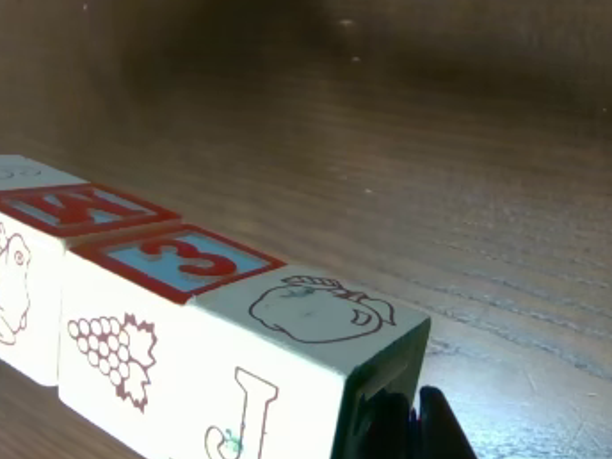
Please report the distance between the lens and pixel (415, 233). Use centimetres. 23.1 centimetres.
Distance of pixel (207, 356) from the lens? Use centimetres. 9.3 centimetres.
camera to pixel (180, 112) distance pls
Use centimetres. 30.3 centimetres.
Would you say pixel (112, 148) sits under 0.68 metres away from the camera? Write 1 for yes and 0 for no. 1
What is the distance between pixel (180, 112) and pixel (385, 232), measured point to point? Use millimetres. 129 millimetres.
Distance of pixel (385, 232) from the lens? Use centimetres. 23.9 centimetres.
